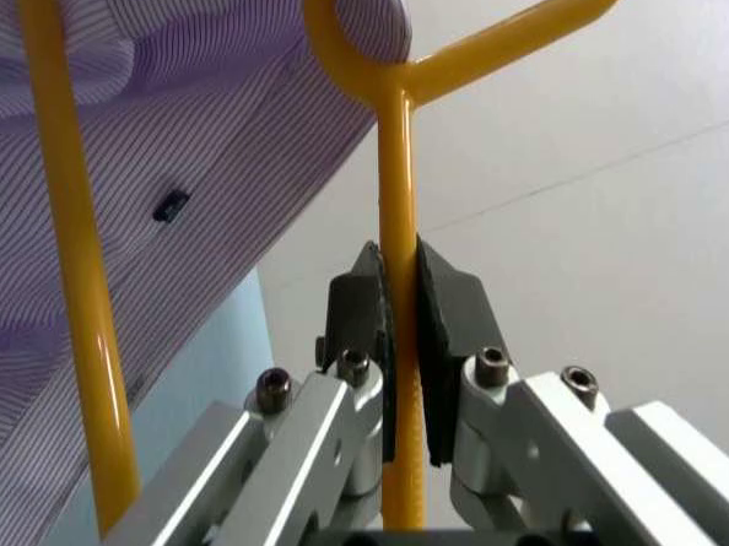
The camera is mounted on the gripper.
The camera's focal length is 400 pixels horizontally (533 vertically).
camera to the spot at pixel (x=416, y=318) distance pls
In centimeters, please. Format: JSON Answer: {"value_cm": 12}
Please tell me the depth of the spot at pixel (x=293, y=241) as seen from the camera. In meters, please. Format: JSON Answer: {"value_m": 0.63}
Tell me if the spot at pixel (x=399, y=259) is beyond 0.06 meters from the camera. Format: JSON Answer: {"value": true}
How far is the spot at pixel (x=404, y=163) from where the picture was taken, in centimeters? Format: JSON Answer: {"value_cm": 13}
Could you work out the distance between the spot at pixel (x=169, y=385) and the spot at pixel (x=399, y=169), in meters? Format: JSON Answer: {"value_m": 0.44}
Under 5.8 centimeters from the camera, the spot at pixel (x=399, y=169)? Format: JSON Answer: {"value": false}
